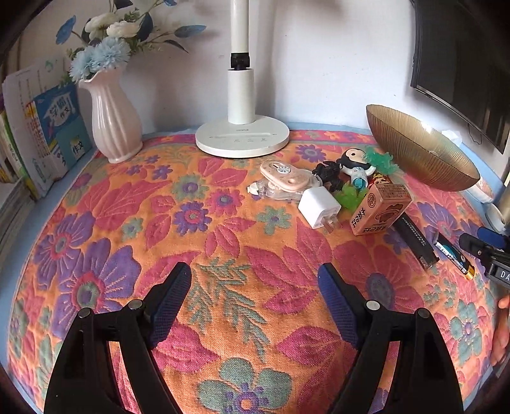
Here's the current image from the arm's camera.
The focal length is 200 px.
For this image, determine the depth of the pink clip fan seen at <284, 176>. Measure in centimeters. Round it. The pink clip fan seen at <284, 176> sits about 19 cm away.
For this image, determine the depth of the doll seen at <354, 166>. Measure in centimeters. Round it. The doll seen at <354, 166> sits about 22 cm away.
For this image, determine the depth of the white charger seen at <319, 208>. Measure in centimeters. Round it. The white charger seen at <319, 208> sits about 16 cm away.
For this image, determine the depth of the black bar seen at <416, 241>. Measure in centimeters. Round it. The black bar seen at <416, 241> sits about 15 cm away.
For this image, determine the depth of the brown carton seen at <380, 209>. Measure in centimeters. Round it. The brown carton seen at <380, 209> sits about 13 cm away.
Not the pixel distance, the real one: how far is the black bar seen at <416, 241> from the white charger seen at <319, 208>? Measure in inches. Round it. roughly 5 in
